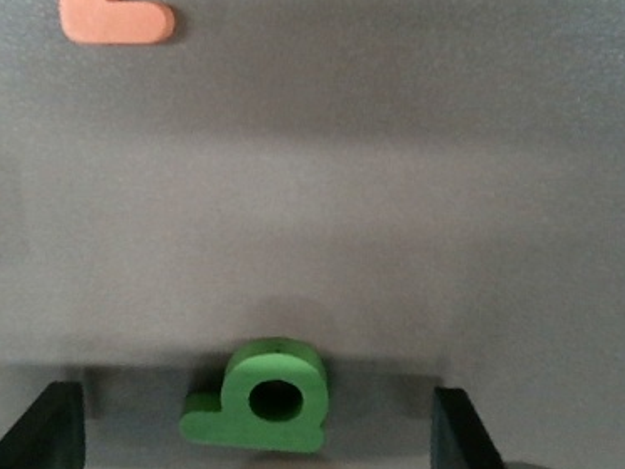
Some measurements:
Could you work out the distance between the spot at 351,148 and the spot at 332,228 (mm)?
About 18 mm, straight-line.

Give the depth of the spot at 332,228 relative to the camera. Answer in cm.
Close to 14.1 cm.

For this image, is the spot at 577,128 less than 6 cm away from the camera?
no

